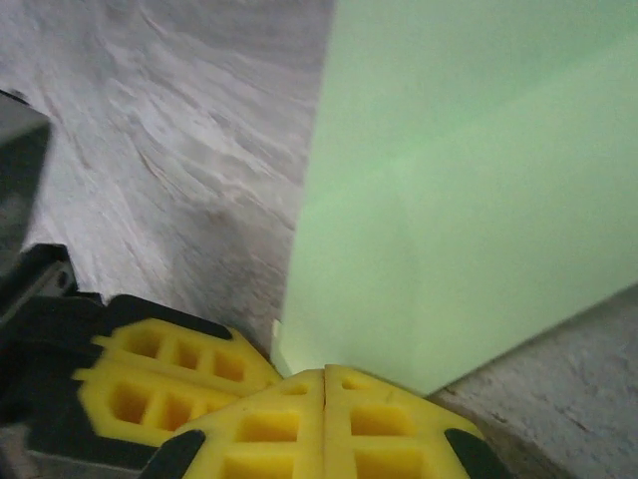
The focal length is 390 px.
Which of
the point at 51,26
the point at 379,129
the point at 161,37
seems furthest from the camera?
the point at 51,26

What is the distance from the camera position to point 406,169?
0.082 m

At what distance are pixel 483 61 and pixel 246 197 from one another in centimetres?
7.9

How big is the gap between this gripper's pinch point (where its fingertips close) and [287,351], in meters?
0.032

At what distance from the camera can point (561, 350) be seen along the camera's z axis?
6.7 centimetres

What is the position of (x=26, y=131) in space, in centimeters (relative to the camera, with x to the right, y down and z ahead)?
(-5.6, -2.1, 7.4)

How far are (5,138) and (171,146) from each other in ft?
0.292

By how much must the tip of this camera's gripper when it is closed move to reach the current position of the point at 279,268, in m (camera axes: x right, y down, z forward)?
(-0.014, -0.027, 0.026)

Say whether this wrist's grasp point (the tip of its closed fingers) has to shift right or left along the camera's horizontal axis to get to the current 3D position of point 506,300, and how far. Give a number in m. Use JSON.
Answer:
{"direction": "right", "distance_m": 0.034}

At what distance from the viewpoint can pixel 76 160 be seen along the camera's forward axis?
0.254 metres

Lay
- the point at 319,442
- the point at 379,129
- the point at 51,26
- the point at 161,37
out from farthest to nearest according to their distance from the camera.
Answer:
the point at 51,26, the point at 161,37, the point at 379,129, the point at 319,442

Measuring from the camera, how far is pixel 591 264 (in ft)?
0.202

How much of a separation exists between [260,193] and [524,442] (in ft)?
0.298

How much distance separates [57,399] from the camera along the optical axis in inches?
3.53

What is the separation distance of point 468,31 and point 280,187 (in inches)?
2.44

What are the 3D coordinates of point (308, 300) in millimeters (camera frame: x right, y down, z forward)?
(-3, 17, 112)

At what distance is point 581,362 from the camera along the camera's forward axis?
65 millimetres

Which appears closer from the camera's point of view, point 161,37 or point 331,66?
point 331,66

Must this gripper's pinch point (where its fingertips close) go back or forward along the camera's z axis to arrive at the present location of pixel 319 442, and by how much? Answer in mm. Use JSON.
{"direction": "back", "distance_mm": 33}

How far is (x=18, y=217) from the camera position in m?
0.093

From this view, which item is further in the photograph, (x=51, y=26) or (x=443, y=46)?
(x=51, y=26)

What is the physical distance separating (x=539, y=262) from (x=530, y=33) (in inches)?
1.49

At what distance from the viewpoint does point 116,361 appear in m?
0.101

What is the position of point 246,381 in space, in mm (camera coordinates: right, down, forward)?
(-22, 42, 115)

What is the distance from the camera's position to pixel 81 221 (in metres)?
0.270

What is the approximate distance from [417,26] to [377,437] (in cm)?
7.5
